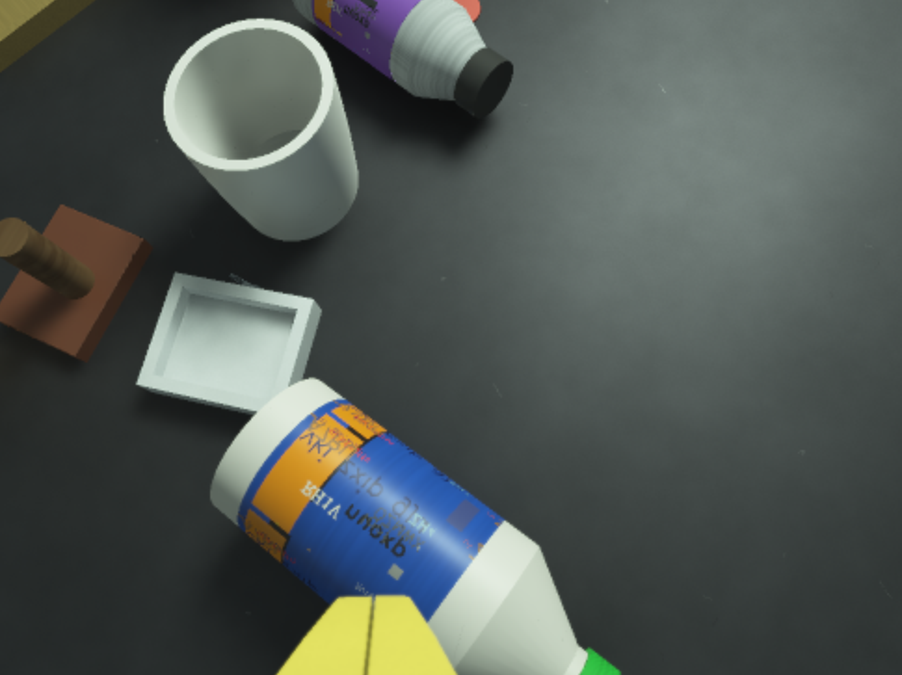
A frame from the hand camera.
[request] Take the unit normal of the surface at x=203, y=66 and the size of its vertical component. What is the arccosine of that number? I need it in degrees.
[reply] 89
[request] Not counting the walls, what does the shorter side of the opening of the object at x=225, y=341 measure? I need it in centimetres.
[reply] 4.6
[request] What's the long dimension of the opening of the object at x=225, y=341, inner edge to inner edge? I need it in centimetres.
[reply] 6.0
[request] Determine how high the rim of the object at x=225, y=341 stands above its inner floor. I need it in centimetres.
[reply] 0.9
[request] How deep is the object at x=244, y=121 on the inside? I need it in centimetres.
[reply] 6.8
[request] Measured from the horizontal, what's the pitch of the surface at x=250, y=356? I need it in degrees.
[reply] 0
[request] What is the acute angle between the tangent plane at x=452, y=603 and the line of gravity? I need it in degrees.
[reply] 88
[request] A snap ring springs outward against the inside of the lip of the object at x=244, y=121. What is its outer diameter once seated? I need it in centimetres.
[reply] 6.5
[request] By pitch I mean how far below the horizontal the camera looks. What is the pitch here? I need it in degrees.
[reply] 71
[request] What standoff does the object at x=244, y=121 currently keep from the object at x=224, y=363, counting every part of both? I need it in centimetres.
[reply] 3.2
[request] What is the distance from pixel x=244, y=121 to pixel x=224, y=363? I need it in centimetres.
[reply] 12.3
